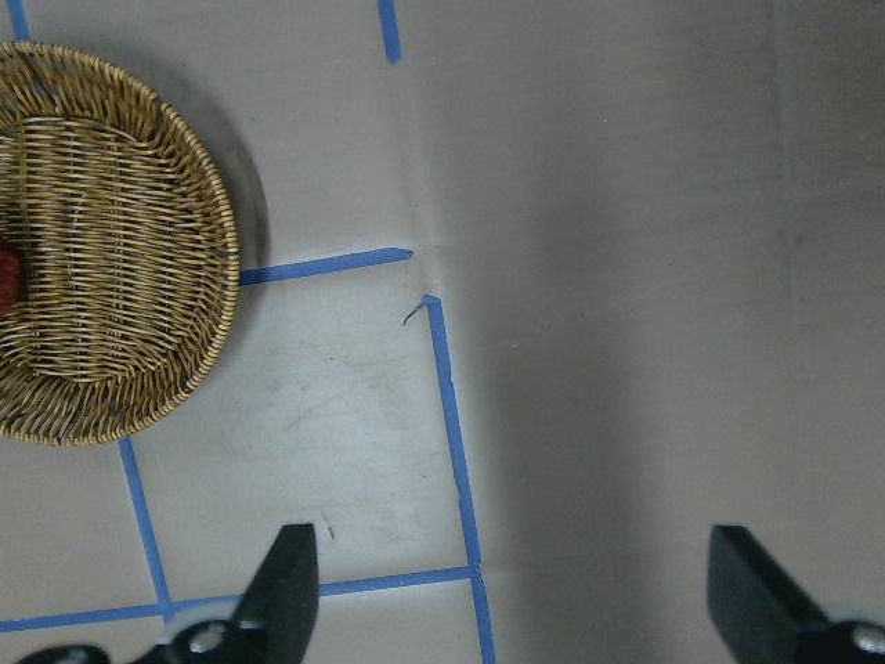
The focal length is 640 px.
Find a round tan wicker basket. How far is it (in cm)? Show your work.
Pixel: (118, 217)
Endpoints: (119, 69), (119, 436)
Size in pixels = 436 - 69 = 367 px
Real size: about 22.9 cm
Depth = focal length * real size / size in pixels = 640 * 22.9 / 367 = 39.9 cm
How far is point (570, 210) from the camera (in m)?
0.422
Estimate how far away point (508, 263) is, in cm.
42.9
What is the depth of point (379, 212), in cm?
42.6
